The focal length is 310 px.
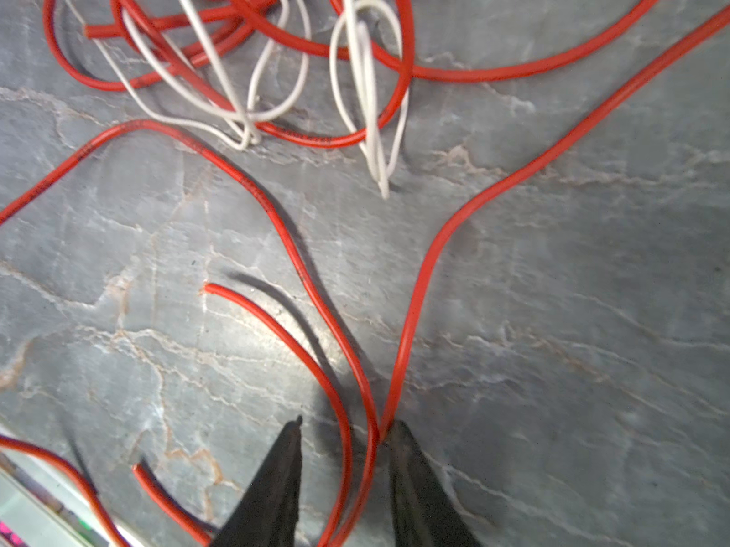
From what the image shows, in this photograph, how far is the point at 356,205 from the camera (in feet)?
0.327

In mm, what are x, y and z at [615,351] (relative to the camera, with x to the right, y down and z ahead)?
(70, 20, 91)

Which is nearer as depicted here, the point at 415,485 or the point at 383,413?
the point at 415,485

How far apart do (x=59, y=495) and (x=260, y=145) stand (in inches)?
6.73

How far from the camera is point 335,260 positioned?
10.2 cm

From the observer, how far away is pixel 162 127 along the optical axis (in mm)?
109

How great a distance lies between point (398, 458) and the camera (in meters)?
0.081

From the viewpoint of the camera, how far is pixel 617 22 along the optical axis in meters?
0.085

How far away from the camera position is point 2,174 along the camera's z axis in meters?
0.123

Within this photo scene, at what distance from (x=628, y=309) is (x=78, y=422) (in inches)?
8.01

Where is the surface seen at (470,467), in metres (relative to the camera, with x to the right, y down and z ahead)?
(0.032, 0.056, 0.100)

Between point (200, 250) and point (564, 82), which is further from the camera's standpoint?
point (200, 250)

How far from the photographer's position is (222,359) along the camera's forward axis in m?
0.111

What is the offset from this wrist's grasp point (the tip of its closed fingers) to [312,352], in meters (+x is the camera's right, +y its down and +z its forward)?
(-0.011, -0.022, 0.010)

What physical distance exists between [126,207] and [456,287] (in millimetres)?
126

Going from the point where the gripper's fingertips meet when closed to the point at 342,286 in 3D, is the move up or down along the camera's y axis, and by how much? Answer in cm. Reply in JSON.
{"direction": "up", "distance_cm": 4.3}

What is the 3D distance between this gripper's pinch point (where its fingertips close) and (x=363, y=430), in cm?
1.1

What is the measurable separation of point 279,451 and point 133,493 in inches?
3.77

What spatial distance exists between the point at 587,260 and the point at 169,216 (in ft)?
0.457

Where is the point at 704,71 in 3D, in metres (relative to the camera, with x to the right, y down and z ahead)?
(0.088, -0.049, 0.084)

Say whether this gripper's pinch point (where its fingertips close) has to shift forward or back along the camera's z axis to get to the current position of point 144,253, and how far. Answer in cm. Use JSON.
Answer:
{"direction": "forward", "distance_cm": 1.8}

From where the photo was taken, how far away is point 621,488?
9.4 centimetres

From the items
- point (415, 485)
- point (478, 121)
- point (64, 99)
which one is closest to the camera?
point (415, 485)

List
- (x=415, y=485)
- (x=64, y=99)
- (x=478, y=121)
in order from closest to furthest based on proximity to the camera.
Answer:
(x=415, y=485) < (x=478, y=121) < (x=64, y=99)

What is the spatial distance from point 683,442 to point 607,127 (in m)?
0.083

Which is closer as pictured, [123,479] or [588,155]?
[588,155]

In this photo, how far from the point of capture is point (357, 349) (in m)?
0.103
